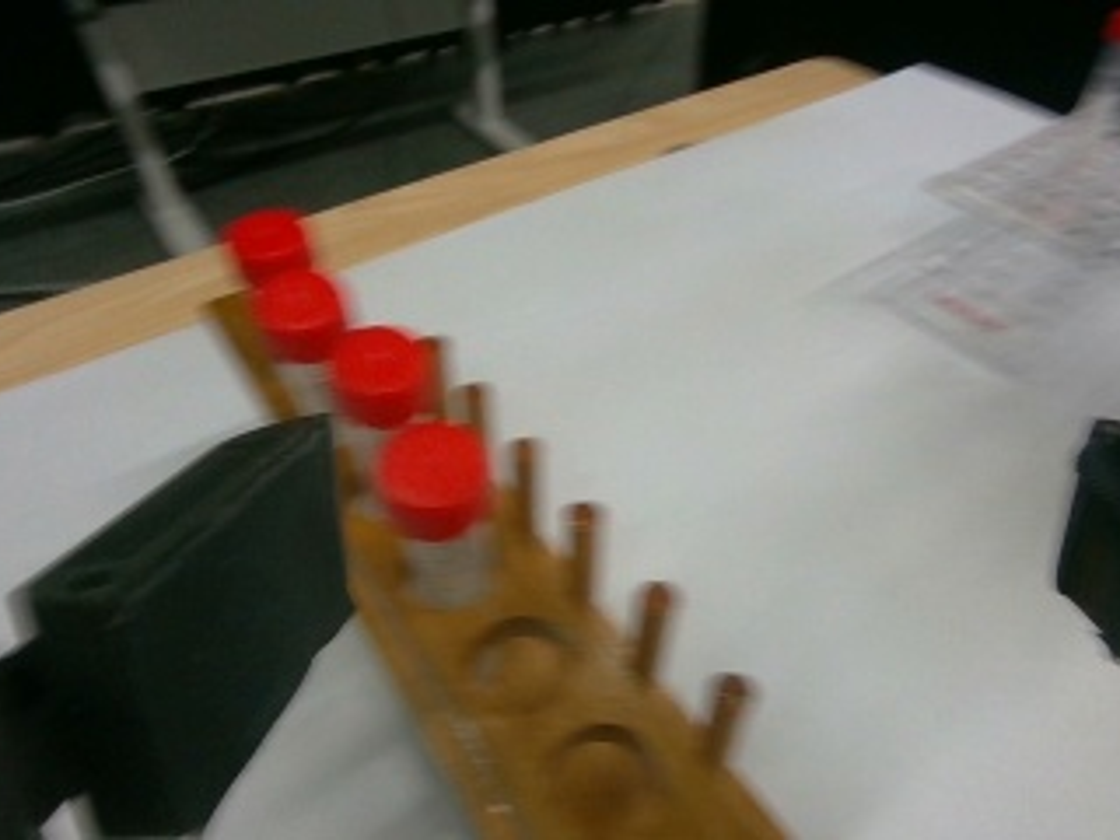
further back: the test tube near (432,481) or the red screw cap near (299,302) ... The red screw cap.
the test tube near (432,481) aperture needed ... 0.018 m.
